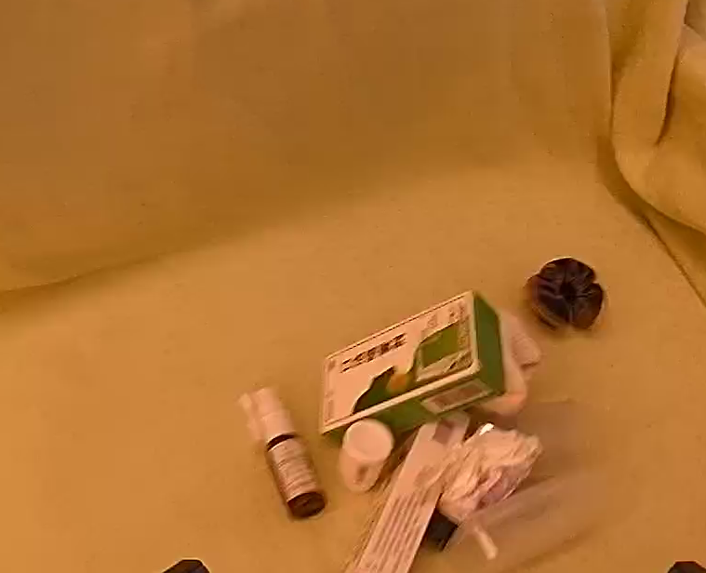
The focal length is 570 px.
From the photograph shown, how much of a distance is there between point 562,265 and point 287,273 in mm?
215

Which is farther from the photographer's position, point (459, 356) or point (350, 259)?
point (350, 259)

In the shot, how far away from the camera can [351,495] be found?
352 mm

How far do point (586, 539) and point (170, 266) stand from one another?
1.221 feet

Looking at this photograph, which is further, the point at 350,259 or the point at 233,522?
the point at 350,259

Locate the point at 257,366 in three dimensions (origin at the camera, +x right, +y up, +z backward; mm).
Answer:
(-68, -55, -413)

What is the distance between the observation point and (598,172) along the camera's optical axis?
534 mm

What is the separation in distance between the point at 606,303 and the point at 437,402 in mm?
214

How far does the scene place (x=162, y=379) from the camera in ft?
1.330

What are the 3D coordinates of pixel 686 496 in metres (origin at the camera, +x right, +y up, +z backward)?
(0.234, -0.142, -0.349)

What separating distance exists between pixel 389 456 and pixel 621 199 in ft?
1.154

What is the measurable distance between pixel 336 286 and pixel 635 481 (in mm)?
266

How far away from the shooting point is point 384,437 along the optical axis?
1.112 feet

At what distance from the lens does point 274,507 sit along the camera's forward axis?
1.134 feet

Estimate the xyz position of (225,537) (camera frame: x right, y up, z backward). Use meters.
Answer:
(-0.082, -0.147, -0.330)

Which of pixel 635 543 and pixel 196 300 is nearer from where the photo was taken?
pixel 635 543

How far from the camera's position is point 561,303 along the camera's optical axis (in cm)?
43.0

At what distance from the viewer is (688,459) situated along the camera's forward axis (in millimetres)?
368

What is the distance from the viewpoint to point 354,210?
1.658 feet

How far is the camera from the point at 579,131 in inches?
20.48

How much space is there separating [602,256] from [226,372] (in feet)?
1.091
